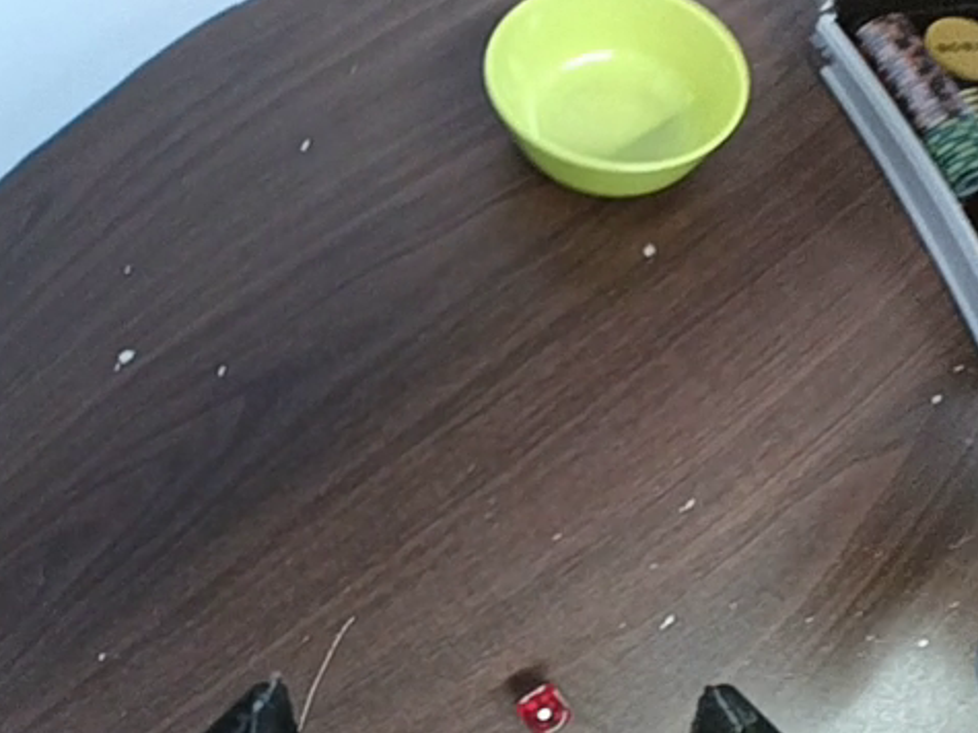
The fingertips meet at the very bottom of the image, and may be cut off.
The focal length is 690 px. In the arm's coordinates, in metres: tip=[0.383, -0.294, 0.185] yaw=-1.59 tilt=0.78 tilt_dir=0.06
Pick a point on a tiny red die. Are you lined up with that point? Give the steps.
Tiny red die: at (542, 707)
Spot straight below the gripper: (524, 656)
Gap right in the image: about 0.007 m
Gap up in the image: about -0.020 m
Image right, in the arm's axes = (cos(yaw), sin(yaw)) = (cos(-1.59), sin(-1.59)) = (-0.019, -1.000)
Image up, in the arm's axes = (-sin(yaw), cos(yaw)) = (1.000, -0.019)
Move = gap right * image right + gap up * image up = 0.007 * (-0.019, -1.000) + (-0.020) * (1.000, -0.019) = (-0.020, -0.007) m
Target = tip + move = (0.383, -0.294) + (-0.020, -0.007) = (0.363, -0.301) m
Length of the move = sqrt((-0.020)^2 + (-0.007)^2) = 0.021 m
Lined up (within 0.02 m)? 0.021 >= 0.02, so no
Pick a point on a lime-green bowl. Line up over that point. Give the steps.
Lime-green bowl: at (616, 79)
Spot straight below the gripper: (524, 656)
Gap right in the image: about 0.049 m
Gap up in the image: about 0.261 m
Image right, in the arm's axes = (cos(yaw), sin(yaw)) = (cos(-1.59), sin(-1.59)) = (-0.019, -1.000)
Image up, in the arm's axes = (-sin(yaw), cos(yaw)) = (1.000, -0.019)
Move = gap right * image right + gap up * image up = 0.049 * (-0.019, -1.000) + 0.261 * (1.000, -0.019) = (0.260, -0.054) m
Target = tip + move = (0.383, -0.294) + (0.260, -0.054) = (0.643, -0.348) m
Length of the move = sqrt(0.260^2 + (-0.054)^2) = 0.266 m
Lined up to begin with (within 0.02 m)? 0.266 >= 0.02, so no
